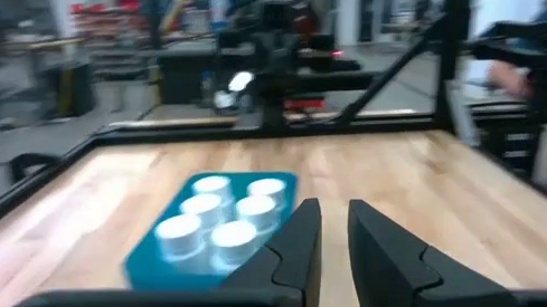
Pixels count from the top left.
(1) Camera distance of the basket at [148, 266]? [cm] No need to be exact. Number only.
Solution: 32
(2) Camera distance of pixel [63, 90]? [cm] No need to be exact. Number only.
Solution: 360
(3) Camera distance of pixel [40, 13]? [cm] No need to be exact. Number only.
Solution: 421
(4) Camera distance of the table at [478, 204]? [cm] No need to be exact. Number only.
Solution: 47
(5) Camera distance of pixel [50, 26]? [cm] No need to be exact. Number only.
Solution: 427
(6) Camera distance of pixel [78, 111]? [cm] No need to be exact. Number only.
Solution: 370
